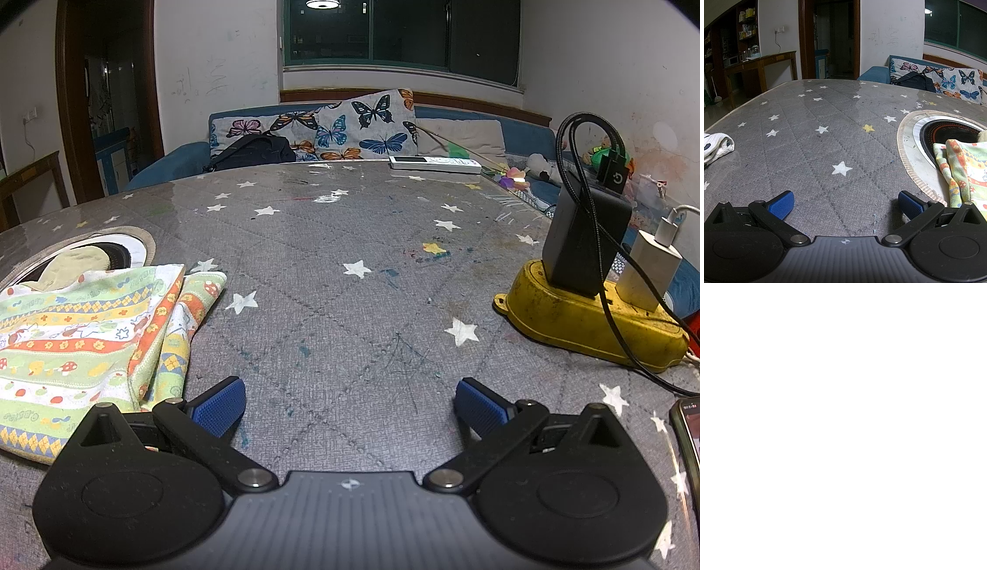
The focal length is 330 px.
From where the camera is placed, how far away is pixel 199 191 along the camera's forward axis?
16.05 inches

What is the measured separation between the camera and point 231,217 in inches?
12.54

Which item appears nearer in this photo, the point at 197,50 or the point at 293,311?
the point at 293,311

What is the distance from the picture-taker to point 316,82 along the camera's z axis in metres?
1.512

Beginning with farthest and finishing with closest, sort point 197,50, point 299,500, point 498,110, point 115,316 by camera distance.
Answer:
point 498,110 > point 197,50 > point 115,316 > point 299,500

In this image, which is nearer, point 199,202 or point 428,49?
point 199,202

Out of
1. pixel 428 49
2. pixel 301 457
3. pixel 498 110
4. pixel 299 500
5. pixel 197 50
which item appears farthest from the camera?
pixel 428 49

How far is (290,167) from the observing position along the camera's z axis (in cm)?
47.3

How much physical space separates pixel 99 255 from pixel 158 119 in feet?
6.207

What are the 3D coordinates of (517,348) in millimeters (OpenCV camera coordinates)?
(96, 24, 169)

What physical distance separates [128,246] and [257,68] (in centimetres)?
176.1

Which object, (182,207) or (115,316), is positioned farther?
(182,207)

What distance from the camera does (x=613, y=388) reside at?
0.140 metres

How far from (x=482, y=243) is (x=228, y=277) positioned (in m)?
0.215

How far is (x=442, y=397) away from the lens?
14.6 cm

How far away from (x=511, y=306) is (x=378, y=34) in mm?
2657

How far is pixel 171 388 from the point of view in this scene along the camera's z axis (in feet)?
0.446

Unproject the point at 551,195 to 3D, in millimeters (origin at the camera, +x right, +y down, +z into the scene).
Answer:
(957, -523, 1271)

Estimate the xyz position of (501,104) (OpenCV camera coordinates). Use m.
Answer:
(0.973, -1.298, 1.640)

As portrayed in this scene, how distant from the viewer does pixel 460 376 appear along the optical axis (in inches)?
6.11

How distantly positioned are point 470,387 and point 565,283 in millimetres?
98

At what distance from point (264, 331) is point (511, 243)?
0.758ft

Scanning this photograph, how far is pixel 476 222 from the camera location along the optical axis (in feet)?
1.010
